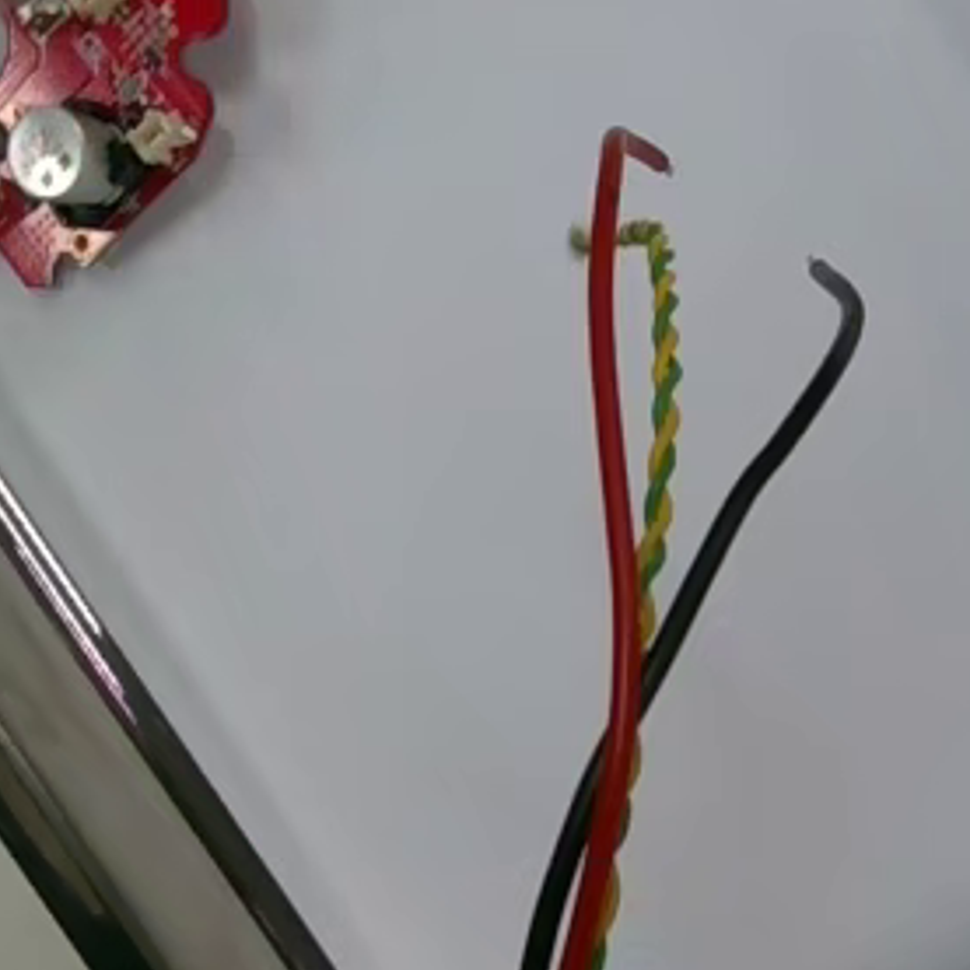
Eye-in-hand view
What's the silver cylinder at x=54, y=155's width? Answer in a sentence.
A grasp on the silver cylinder at x=54, y=155 requires a jaw opening of about 1.7 centimetres.
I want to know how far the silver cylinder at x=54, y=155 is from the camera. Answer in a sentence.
By my estimate, the silver cylinder at x=54, y=155 is 23.2 centimetres from the camera.
